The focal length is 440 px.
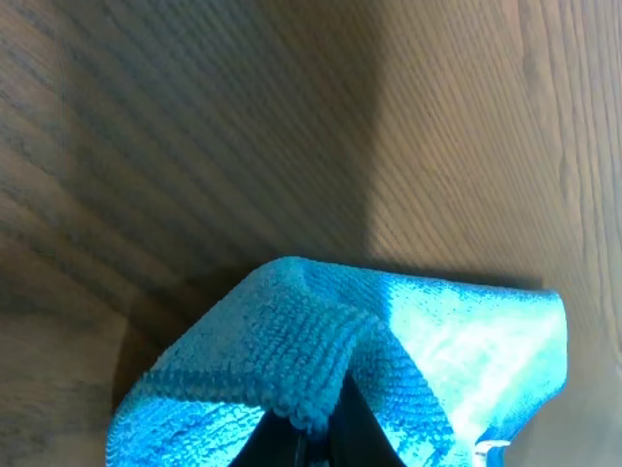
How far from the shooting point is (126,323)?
0.117 metres

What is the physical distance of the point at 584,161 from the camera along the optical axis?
0.275 metres

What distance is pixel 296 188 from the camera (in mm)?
140

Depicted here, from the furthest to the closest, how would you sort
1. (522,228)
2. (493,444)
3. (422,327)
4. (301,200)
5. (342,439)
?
(493,444) → (522,228) → (422,327) → (301,200) → (342,439)

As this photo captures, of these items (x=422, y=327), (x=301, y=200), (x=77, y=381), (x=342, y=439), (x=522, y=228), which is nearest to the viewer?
(x=342, y=439)

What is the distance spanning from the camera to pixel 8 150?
0.298 ft

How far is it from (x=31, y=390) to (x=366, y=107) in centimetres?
12.6

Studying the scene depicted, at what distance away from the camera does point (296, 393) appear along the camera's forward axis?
0.238 feet

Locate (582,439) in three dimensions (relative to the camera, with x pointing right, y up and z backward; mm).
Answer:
(313, -238, -496)

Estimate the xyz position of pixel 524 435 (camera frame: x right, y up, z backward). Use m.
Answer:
(0.175, -0.166, -0.354)

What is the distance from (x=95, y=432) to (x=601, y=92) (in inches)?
12.19

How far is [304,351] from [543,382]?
260 mm

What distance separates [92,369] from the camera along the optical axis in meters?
0.115

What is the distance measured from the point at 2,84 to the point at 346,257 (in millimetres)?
113

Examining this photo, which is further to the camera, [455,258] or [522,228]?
[522,228]

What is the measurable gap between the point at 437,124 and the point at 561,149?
0.121 m

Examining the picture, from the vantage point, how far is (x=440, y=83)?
16.9 centimetres

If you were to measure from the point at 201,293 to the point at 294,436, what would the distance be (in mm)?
72

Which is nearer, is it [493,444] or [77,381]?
[77,381]

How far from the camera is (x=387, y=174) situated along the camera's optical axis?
6.49 inches

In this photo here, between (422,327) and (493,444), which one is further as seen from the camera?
(493,444)

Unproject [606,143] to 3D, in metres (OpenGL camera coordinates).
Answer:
(0.198, 0.060, -0.290)

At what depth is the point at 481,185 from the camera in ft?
0.678
